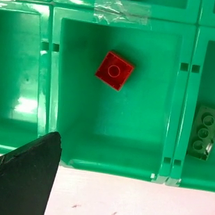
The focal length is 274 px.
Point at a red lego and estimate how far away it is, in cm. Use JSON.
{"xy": [114, 70], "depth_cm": 29.6}
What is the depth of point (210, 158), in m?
0.328
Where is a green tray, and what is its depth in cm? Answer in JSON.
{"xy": [51, 58], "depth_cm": 23.8}
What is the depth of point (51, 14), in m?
0.227
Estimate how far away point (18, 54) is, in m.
0.319
